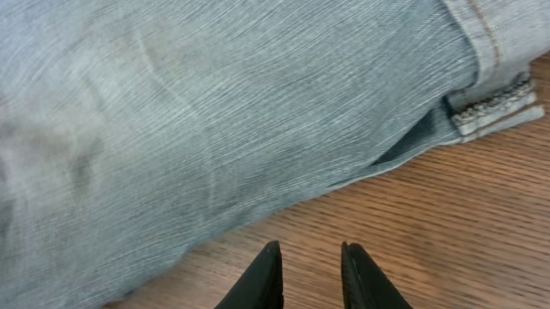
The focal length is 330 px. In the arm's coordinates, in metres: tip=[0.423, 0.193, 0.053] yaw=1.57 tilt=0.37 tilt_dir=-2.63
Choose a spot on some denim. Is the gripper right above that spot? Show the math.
Denim: at (225, 84)
Where the gripper would land: (344, 198)
Offset right in the picture ≈ -0.058 m
Offset up in the picture ≈ 0.054 m
Picture right, in the arm's axes = (cos(yaw), sin(yaw)) = (cos(1.57), sin(1.57)) = (0.001, 1.000)
Picture up, in the arm's axes = (-sin(yaw), cos(yaw)) = (-1.000, 0.001)
Move = offset right × picture right + offset up × picture up = -0.058 × (0.001, 1.000) + 0.054 × (-1.000, 0.001) = (-0.054, -0.058) m
Goal = tip + move = (0.423, 0.193) + (-0.054, -0.058) = (0.369, 0.135) m
Distance to move = √((-0.054)² + (-0.058)²) = 0.079 m
Lined up (within 0.02 m)? 0.079 ≥ 0.02, so no
